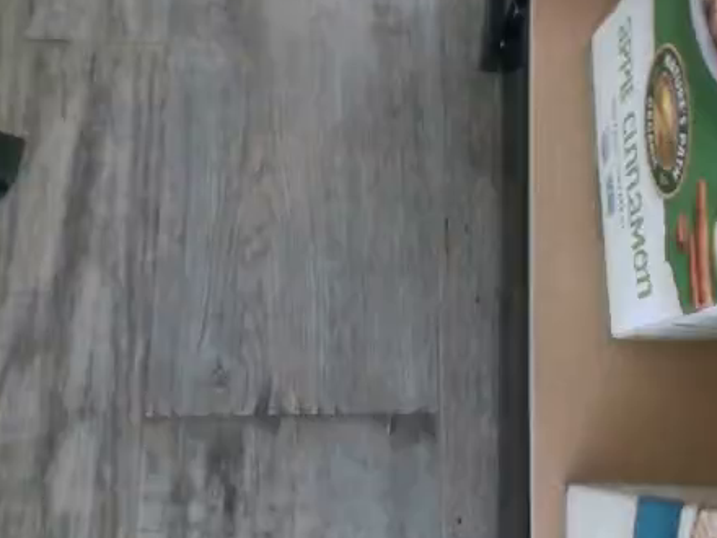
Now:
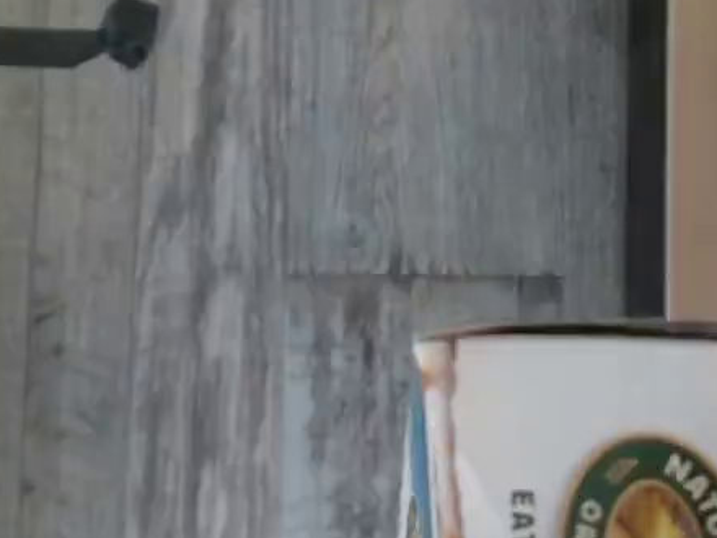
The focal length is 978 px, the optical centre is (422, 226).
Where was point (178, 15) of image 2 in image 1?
[44, 147]
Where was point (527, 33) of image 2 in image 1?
[403, 166]
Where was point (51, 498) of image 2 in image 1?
out of view
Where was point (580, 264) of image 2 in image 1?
[458, 403]
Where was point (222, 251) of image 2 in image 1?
[76, 394]
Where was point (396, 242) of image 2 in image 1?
[264, 380]
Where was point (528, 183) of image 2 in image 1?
[404, 318]
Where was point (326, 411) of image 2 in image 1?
out of view
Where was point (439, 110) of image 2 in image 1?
[313, 243]
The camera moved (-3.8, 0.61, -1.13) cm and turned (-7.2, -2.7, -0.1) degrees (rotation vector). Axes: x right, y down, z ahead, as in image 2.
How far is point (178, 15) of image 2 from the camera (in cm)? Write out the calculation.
In image 1: (44, 147)
Lens distortion: small
Corrected for the turn = (44, 147) rotated by (7.2, 2.7, 0.1) degrees = (90, 23)
Disparity in x = 90 - 178 = -88 px
Pixels from centre = 90 - 422 = -332 px
Depth = (focal length * move right - pixels from centre * move ahead) / disparity = (978 * (-3.8) - (-332) * (-1.13)) / (-88) = (-3716.4 - 375.16) / (-88) = -4091.56 / (-88) = 46.5 cm
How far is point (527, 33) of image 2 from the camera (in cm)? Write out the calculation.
In image 1: (403, 166)
Lens distortion: small
Corrected for the turn = (403, 166) rotated by (7.2, 2.7, 0.1) degrees = (449, 41)
Disparity in x = 449 - 527 = -78 px
Pixels from centre = 449 - 422 = 27 px
Depth = (focal length * move right - pixels from centre * move ahead) / disparity = (978 * (-3.8) - 27 * (-1.13)) / (-78) = (-3716.4 - (-30.51)) / (-78) = -3685.89 / (-78) = 47.3 cm
